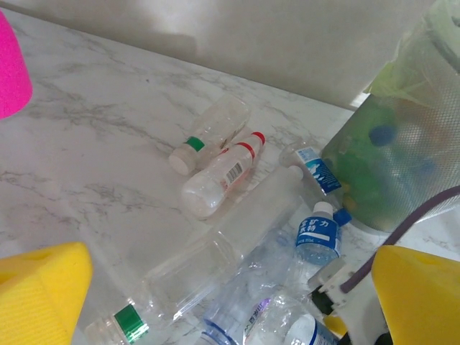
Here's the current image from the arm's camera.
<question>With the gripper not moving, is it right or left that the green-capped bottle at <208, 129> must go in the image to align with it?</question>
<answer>right</answer>
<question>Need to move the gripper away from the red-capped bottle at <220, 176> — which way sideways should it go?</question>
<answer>right</answer>
